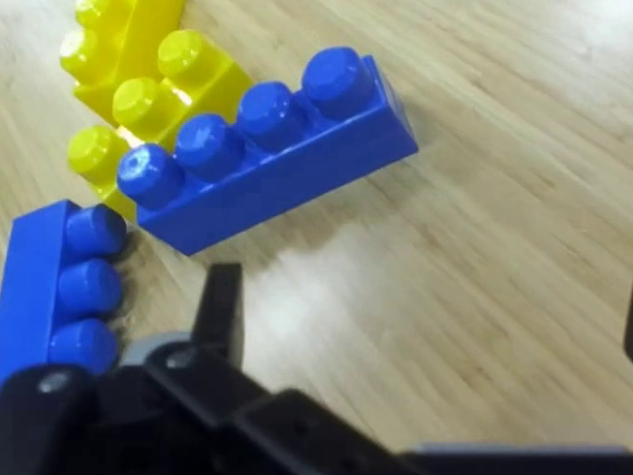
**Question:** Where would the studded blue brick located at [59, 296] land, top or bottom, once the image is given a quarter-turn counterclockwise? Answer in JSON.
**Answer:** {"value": "bottom"}

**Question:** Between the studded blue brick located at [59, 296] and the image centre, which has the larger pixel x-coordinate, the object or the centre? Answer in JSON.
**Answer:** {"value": "the centre"}

